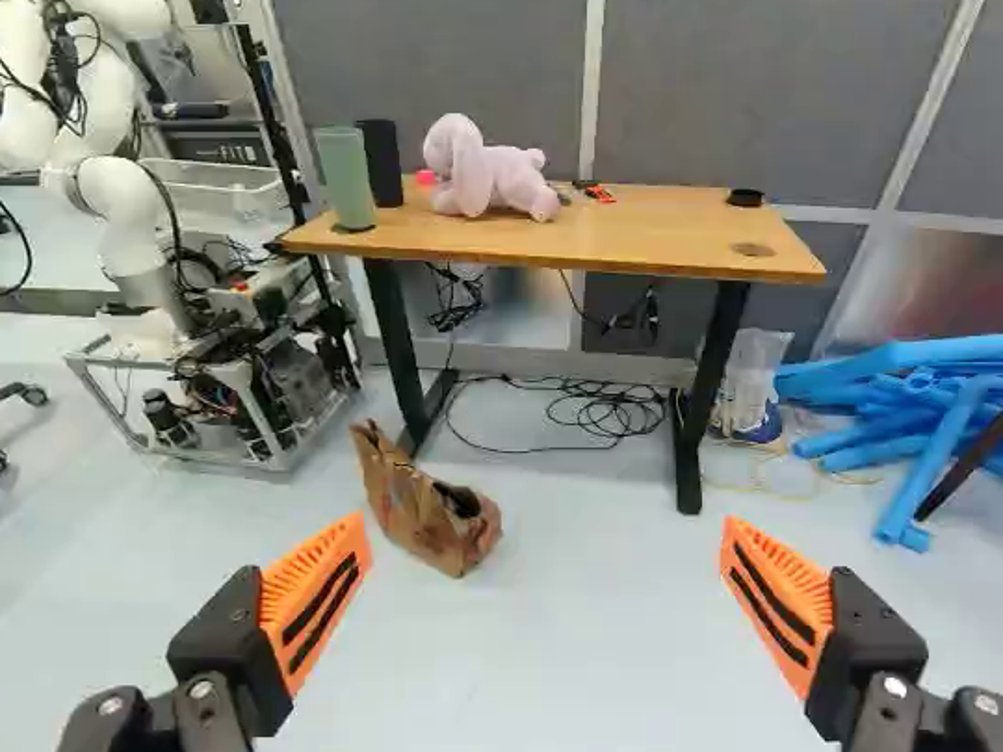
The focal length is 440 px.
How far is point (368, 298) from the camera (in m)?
1.646
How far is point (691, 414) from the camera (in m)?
1.262
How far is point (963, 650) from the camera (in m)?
0.968
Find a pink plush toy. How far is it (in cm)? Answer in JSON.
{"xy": [487, 169], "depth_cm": 92.4}
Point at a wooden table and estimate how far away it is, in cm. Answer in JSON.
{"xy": [649, 233], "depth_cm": 93.5}
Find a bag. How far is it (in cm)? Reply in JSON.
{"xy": [426, 504], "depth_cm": 98.9}
